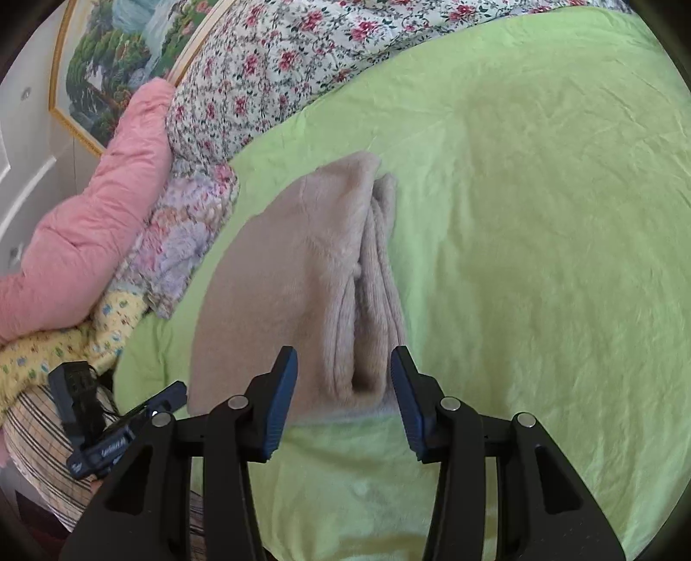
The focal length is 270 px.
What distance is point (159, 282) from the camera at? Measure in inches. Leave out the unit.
22.6

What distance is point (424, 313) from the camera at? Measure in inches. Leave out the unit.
7.2

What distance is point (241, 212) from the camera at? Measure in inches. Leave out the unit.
23.7

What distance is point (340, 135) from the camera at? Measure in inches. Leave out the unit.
17.4

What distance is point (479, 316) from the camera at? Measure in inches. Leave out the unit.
5.9

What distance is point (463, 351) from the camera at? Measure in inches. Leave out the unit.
5.8

